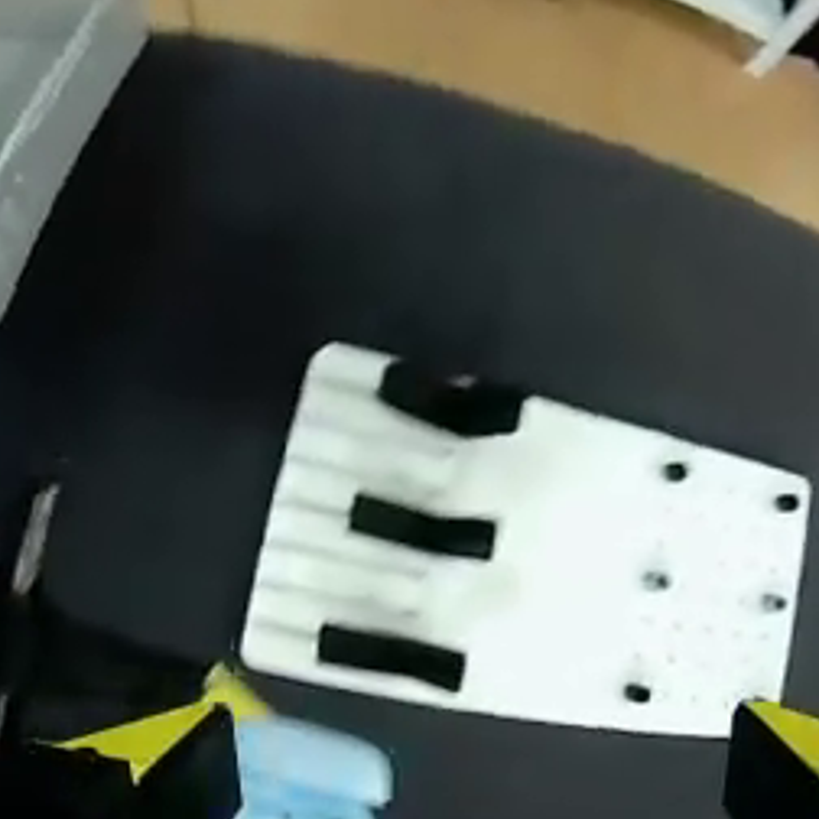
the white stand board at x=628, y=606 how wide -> The white stand board at x=628, y=606: about 160 millimeters.
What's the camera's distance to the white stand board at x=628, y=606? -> The white stand board at x=628, y=606 sits about 353 millimeters away.
